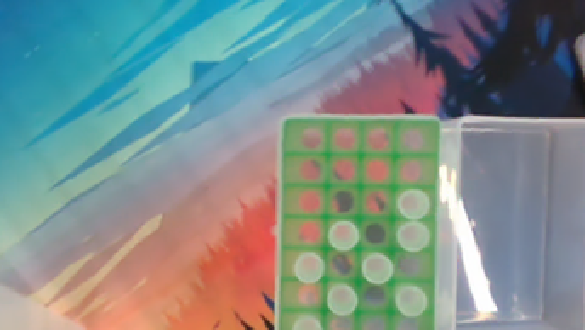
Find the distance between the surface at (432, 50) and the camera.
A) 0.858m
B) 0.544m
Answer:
B
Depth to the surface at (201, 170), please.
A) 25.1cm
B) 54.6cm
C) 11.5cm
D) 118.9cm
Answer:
B
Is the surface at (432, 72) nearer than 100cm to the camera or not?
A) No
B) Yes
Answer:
B
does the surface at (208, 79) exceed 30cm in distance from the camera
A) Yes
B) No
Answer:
A
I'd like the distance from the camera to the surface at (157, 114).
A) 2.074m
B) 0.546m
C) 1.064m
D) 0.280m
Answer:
B
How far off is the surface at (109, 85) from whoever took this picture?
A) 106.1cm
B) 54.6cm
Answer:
B
